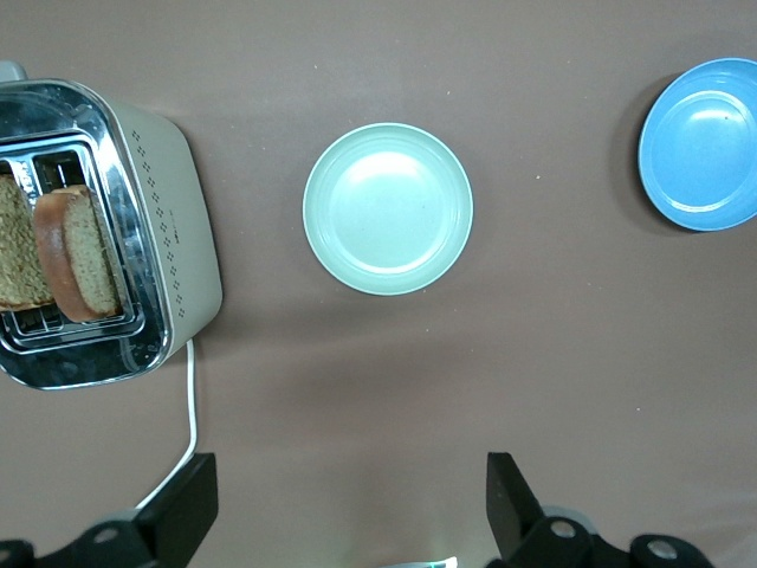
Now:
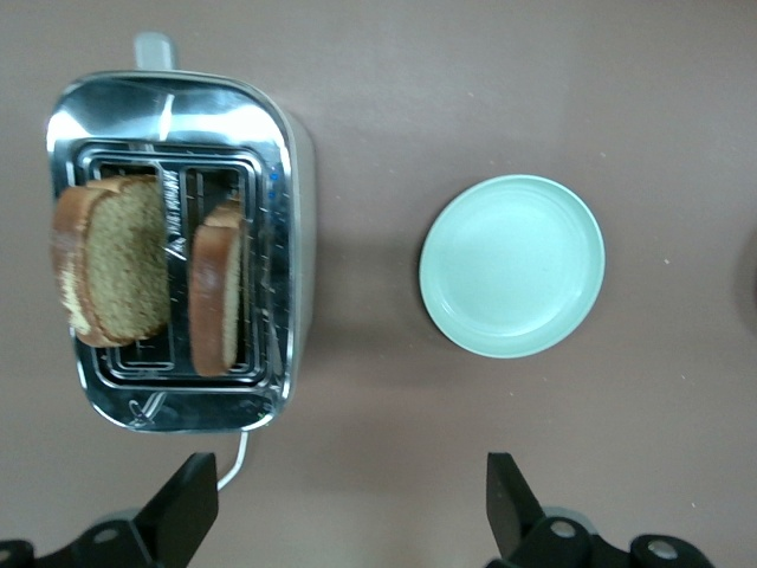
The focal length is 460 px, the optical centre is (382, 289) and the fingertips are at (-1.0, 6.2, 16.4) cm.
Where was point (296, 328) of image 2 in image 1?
[159, 275]
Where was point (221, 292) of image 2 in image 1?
[63, 242]
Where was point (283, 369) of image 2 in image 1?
[156, 313]
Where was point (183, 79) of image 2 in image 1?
[13, 85]
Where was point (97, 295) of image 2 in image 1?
out of view
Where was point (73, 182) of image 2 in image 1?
out of view
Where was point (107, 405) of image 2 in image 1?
[17, 370]
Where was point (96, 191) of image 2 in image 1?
out of view
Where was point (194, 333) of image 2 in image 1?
[49, 279]
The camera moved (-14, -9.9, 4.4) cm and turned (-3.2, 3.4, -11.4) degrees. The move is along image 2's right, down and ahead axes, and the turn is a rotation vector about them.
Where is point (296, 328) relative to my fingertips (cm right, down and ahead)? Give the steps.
Same point in image 1: (159, 275)
Lens distortion: small
Without the rotation = (159, 275) rotated by (3.2, -3.4, 11.4) degrees = (133, 200)
Shift in x = 133 - 296 = -163 px
Pixels from centre = 133 - 382 = -249 px
Depth = (focal length × move right - pixels from centre × move ahead) / shift = (460 × (-14) - (-249) × 4.4) / (-163) = (-6440 - (-1095.6)) / (-163) = -5344.4 / (-163) = 32.8 cm
Right of the camera = (x - centre x) × depth / focal length = (296 - 382) × 32.8 / 460 = -6.1 cm
Down from the camera = (y - centre y) × depth / focal length = (328 - 289) × 32.8 / 460 = 2.8 cm
Offset = (right, down, depth) - fingertips = (-6.1, 2.8, 32.8) - (-1.0, 6.2, 16.4) = (-5.1, -3.4, 16.4) cm
Would closing now pinch that exact spot? no
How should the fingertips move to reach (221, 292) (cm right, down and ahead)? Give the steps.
Same point in image 1: (63, 242)
Lens distortion: small
Without the rotation = (63, 242) rotated by (3.2, -3.4, 11.4) degrees = (36, 145)
Shift in x = 36 - 221 = -185 px
Pixels from centre = 36 - 382 = -346 px
Depth = (focal length × move right - pixels from centre × move ahead) / shift = (460 × (-14) - (-346) × 4.4) / (-185) = (-6440 - (-1522.4)) / (-185) = -4917.6 / (-185) = 26.6 cm
Right of the camera = (x - centre x) × depth / focal length = (221 - 382) × 26.6 / 460 = -9.3 cm
Down from the camera = (y - centre y) × depth / focal length = (292 - 289) × 26.6 / 460 = 0.2 cm
Offset = (right, down, depth) - fingertips = (-9.3, 0.2, 26.6) - (-1.0, 6.2, 16.4) = (-8.3, -6.0, 10.2) cm
Would closing now pinch that exact spot? no
